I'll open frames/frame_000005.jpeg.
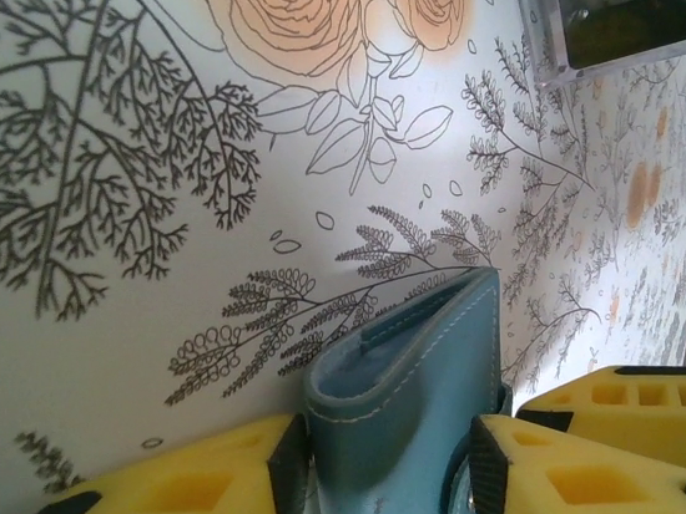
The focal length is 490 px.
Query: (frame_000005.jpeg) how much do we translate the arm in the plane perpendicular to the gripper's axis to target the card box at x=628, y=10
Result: Go 6.8 centimetres to the right and 7.6 centimetres up.
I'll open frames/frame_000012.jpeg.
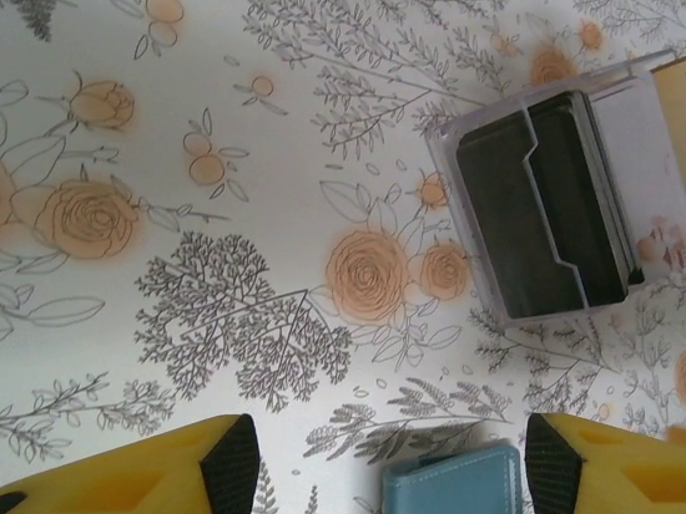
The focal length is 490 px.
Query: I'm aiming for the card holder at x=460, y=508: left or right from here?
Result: Right, judging by the image.
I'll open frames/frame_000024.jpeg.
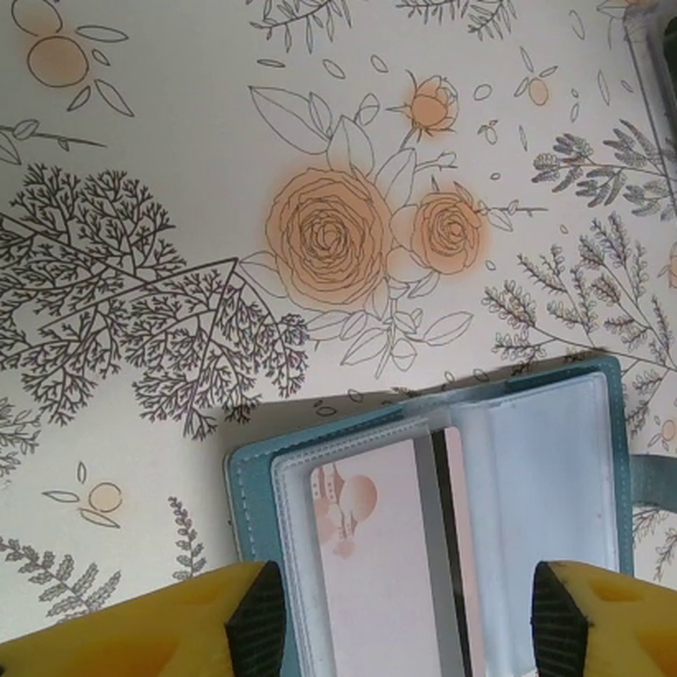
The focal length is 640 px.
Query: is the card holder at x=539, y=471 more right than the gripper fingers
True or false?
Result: True
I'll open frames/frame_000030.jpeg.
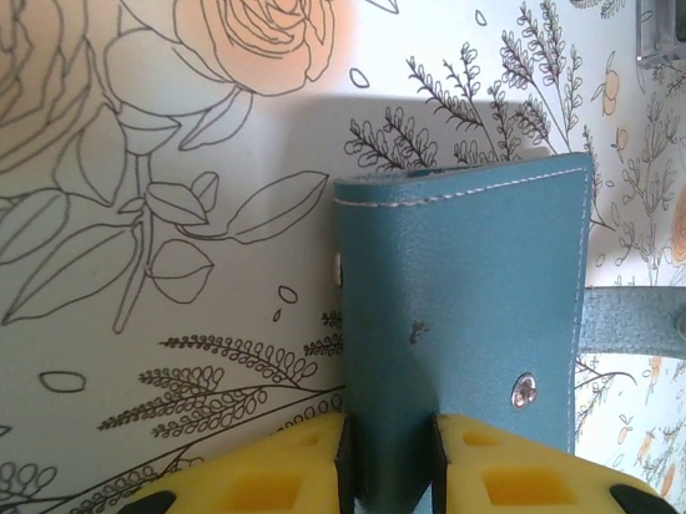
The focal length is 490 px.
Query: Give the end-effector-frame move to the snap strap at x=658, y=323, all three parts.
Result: 7.2 centimetres to the right, 0.0 centimetres up and 4.0 centimetres forward from the fingertips.
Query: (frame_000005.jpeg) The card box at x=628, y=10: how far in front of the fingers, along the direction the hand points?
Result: About 8.5 centimetres along the axis.
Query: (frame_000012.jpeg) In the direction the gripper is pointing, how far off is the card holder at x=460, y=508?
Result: 6.8 centimetres along the approach axis.
